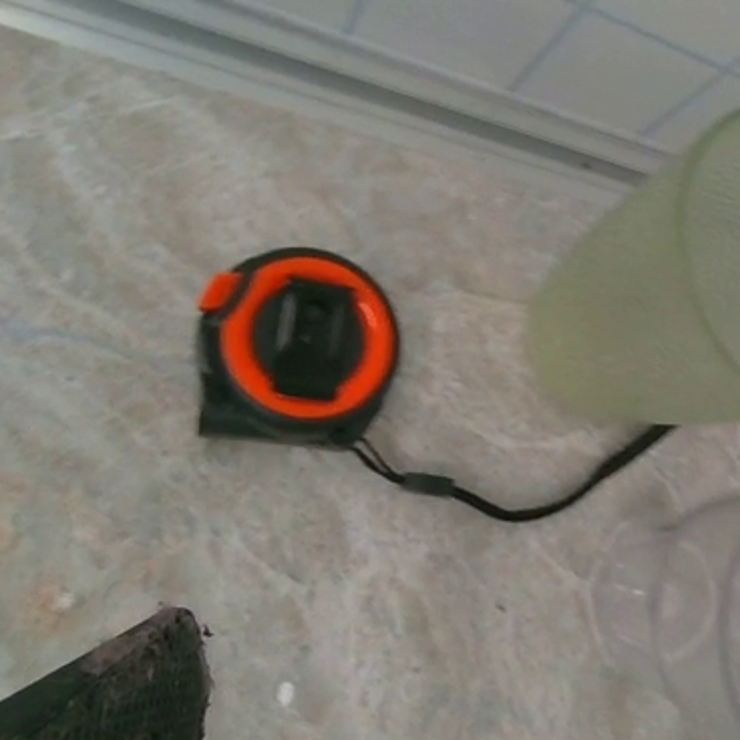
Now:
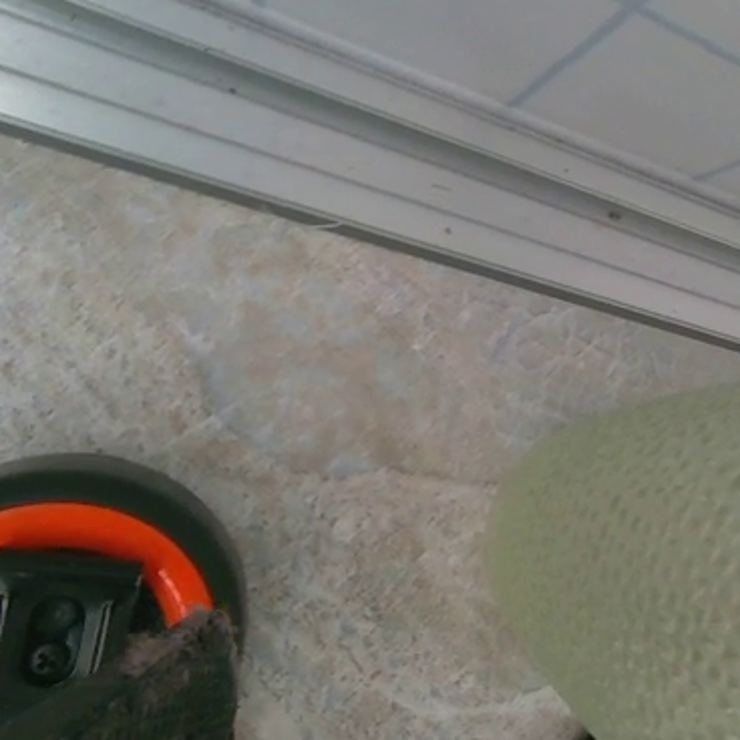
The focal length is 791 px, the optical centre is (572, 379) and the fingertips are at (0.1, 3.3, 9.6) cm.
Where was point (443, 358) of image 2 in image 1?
[488, 225]
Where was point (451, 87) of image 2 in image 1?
[474, 82]
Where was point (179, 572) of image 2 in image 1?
[371, 299]
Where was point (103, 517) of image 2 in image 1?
[332, 266]
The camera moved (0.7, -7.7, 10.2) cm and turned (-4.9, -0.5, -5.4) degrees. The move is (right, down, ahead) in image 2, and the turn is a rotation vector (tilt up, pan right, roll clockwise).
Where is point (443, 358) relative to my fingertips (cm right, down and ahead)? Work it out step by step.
Same point in image 1: (488, 225)
Lens distortion: small
Corrected for the turn = (488, 225) rotated by (4.9, 0.5, 5.4) degrees = (512, 147)
Parallax in y = 147 - 358 = -211 px
Pixels from centre = 147 - 379 = -232 px
Depth = (focal length · move down - pixels from centre · move ahead) / parallax = (791 · (-7.7) - (-232) · 10.2) / (-211) = (-6090.7 - (-2366.4)) / (-211) = -3724.3 / (-211) = 17.7 cm
Right of the camera = (x - centre x) · depth / focal length = (443 - 572) · 17.7 / 791 = -2.9 cm
Down from the camera = (y - centre y) · depth / focal length = (358 - 379) · 17.7 / 791 = -0.5 cm
From the fingertips = (right, down, depth) - fingertips = (-2.9, -0.5, 17.7) - (0.1, 3.3, 9.6) = (-3.0, -3.8, 8.1) cm
Between the fingers? no
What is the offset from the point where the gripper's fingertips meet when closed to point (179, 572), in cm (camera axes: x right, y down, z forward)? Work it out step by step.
Same point in image 1: (371, 299)
Lens distortion: small
Corrected for the turn = (371, 299) rotated by (4.9, 0.5, 5.4) degrees = (387, 212)
Parallax in y = 212 - 572 = -360 px
Pixels from centre = 212 - 379 = -167 px
Depth = (focal length · move down - pixels from centre · move ahead) / parallax = (791 · (-7.7) - (-167) · 10.2) / (-360) = (-6090.7 - (-1703.4)) / (-360) = -4387.3 / (-360) = 12.2 cm
Right of the camera = (x - centre x) · depth / focal length = (179 - 572) · 12.2 / 791 = -6.1 cm
Down from the camera = (y - centre y) · depth / focal length = (572 - 379) · 12.2 / 791 = 3.0 cm
From the fingertips = (right, down, depth) - fingertips = (-6.1, 3.0, 12.2) - (0.1, 3.3, 9.6) = (-6.2, -0.3, 2.6) cm
Between the fingers? no
